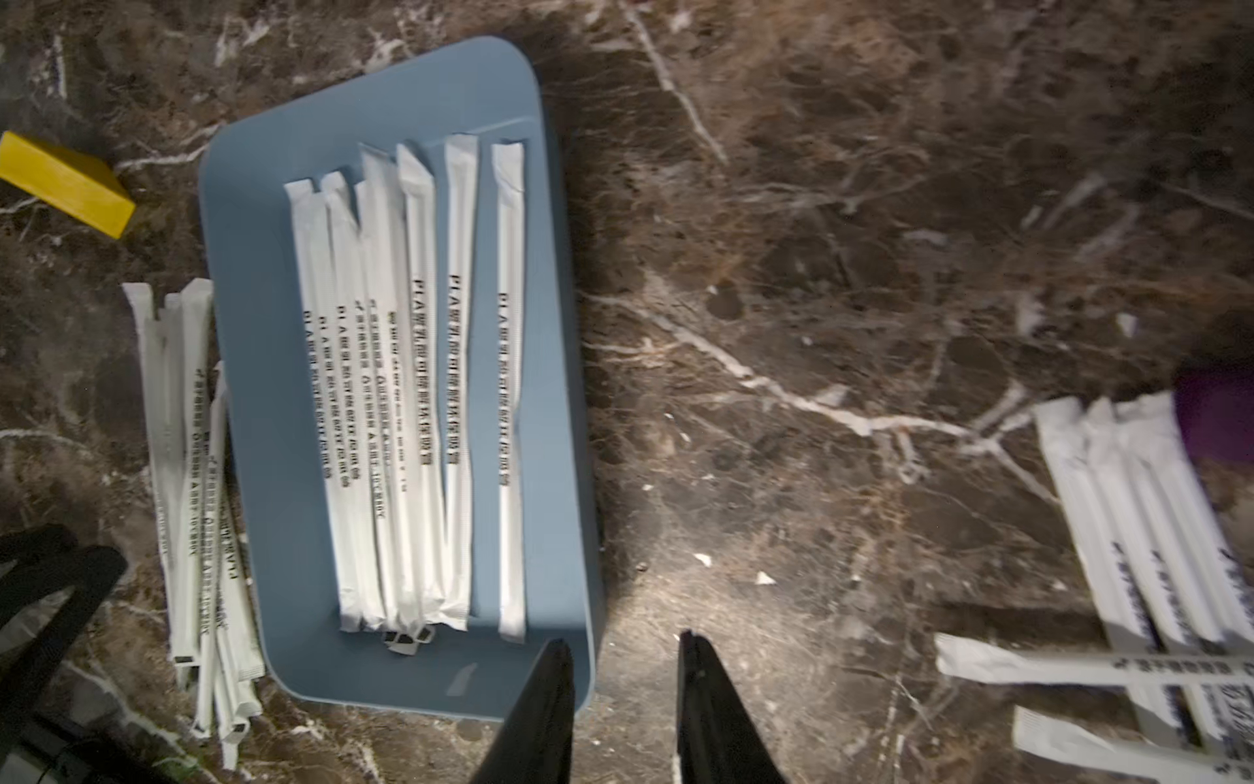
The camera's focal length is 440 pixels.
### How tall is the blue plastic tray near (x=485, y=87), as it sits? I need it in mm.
approx. 40 mm

